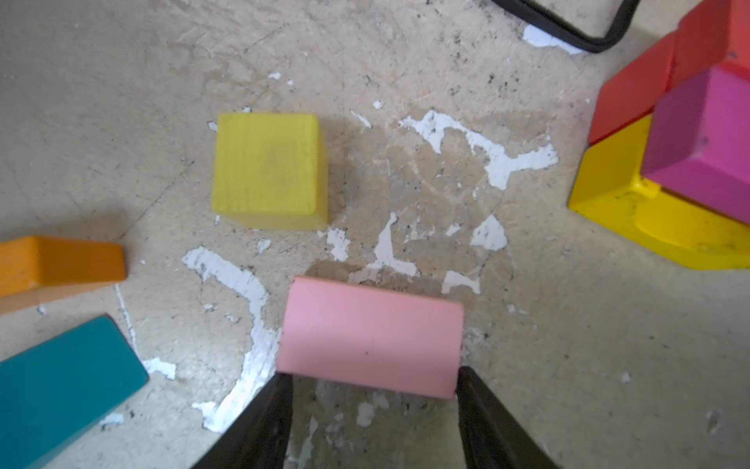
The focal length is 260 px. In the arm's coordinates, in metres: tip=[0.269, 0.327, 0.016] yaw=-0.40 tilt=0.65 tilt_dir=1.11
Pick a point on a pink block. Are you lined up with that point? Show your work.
Pink block: at (371, 337)
Where the gripper would land if lowered vertically: (371, 383)
Error right in the picture ~ 0.000 m
Error up in the picture ~ 0.016 m
Picture right, in the arm's axes = (cos(yaw), sin(yaw)) = (cos(-0.40), sin(-0.40)) = (0.921, -0.389)
Picture up, in the arm's axes = (-sin(yaw), cos(yaw)) = (0.389, 0.921)
Move = error right * picture right + error up * picture up = 0.000 * (0.921, -0.389) + 0.016 * (0.389, 0.921) = (0.006, 0.015) m
Target = tip + move = (0.269, 0.327) + (0.006, 0.015) = (0.275, 0.342) m
Length of the move = sqrt(0.006**2 + 0.015**2) = 0.016 m
Lined up (within 0.02 m)? 0.016 < 0.02, so yes
